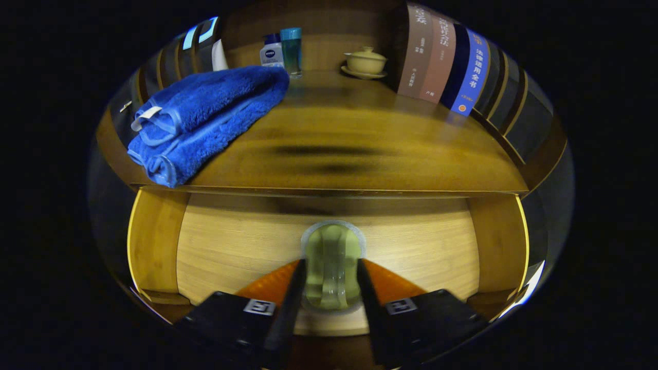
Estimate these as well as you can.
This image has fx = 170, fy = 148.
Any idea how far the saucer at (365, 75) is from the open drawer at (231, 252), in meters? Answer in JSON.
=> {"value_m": 0.375}
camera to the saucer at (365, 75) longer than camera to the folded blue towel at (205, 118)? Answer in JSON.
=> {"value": true}
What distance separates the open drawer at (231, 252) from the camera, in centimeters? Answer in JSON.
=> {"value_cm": 17.8}
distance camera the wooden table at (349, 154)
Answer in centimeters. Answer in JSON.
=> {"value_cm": 11.8}
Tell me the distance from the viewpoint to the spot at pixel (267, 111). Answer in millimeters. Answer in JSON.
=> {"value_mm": 150}
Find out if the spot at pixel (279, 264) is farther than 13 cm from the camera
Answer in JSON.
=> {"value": true}
